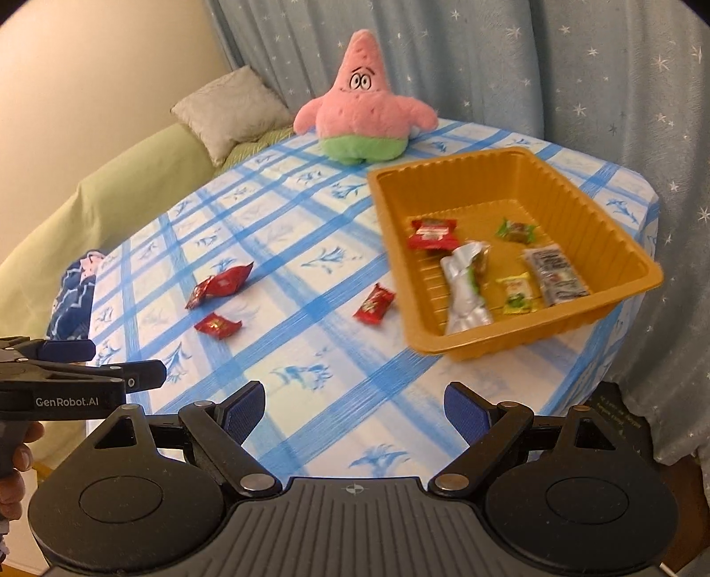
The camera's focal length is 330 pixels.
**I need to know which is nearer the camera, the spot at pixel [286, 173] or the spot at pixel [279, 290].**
the spot at pixel [279, 290]

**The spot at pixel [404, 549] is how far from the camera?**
0.040 meters

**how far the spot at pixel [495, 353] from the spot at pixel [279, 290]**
0.243 meters

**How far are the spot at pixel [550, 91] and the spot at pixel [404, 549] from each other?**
0.756 meters

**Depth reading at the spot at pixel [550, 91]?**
0.479 meters

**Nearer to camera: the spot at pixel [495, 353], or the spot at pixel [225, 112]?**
the spot at pixel [495, 353]

